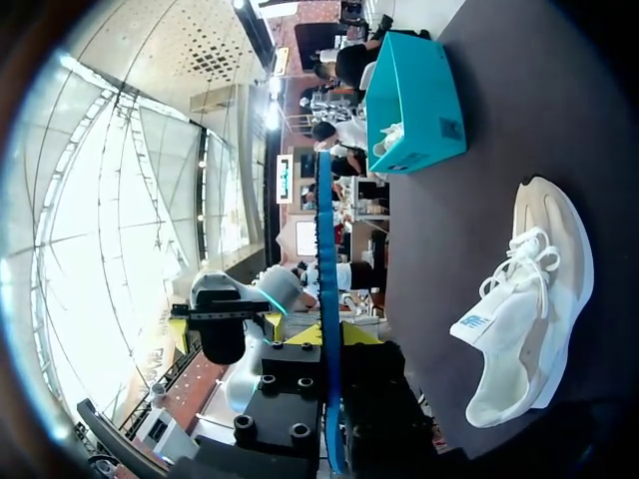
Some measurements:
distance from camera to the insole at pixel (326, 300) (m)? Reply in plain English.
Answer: The camera is 0.08 m from the insole at pixel (326, 300).
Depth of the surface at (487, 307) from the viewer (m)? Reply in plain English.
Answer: Looks like 0.14 m.
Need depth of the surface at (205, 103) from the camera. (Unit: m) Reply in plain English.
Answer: The surface at (205, 103) sits about 4.15 m away.
